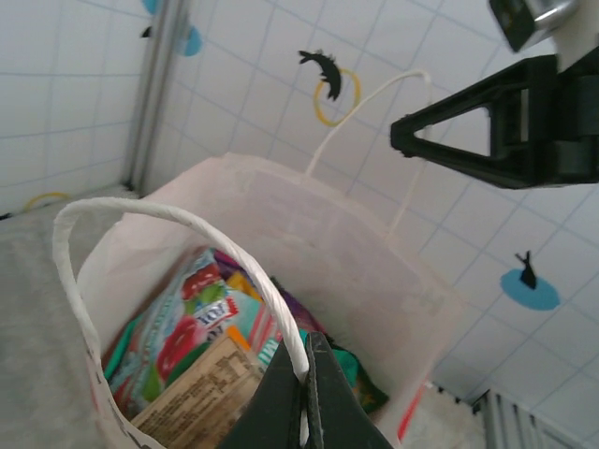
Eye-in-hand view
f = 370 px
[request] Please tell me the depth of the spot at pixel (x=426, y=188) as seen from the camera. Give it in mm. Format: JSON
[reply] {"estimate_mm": 526}
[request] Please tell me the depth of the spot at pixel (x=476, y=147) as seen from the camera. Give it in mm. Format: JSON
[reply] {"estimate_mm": 483}
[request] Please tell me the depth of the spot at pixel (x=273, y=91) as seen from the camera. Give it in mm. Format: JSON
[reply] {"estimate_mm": 558}
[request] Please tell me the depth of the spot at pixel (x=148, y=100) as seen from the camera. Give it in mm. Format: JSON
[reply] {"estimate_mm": 612}
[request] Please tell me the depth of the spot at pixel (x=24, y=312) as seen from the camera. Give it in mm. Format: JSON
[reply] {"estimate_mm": 393}
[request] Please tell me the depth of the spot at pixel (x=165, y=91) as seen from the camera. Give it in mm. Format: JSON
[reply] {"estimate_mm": 614}
